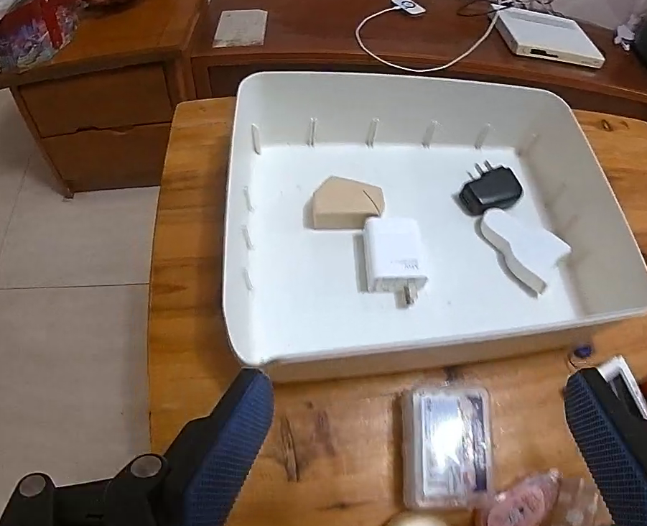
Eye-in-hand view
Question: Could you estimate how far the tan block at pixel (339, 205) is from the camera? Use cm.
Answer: 35.8

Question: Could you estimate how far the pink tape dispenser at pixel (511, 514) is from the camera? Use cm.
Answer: 25.2

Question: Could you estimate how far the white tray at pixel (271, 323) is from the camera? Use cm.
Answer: 33.1

